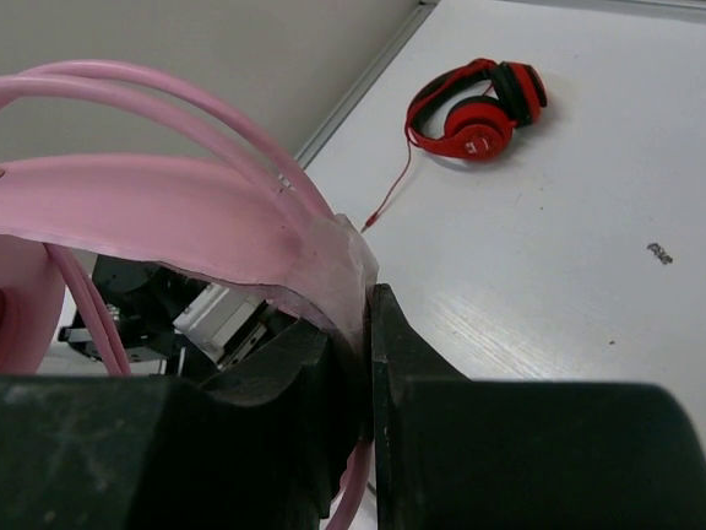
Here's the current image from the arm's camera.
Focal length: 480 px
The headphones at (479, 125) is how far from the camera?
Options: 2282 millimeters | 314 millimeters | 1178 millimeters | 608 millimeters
608 millimeters
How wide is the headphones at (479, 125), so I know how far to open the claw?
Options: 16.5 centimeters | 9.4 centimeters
16.5 centimeters
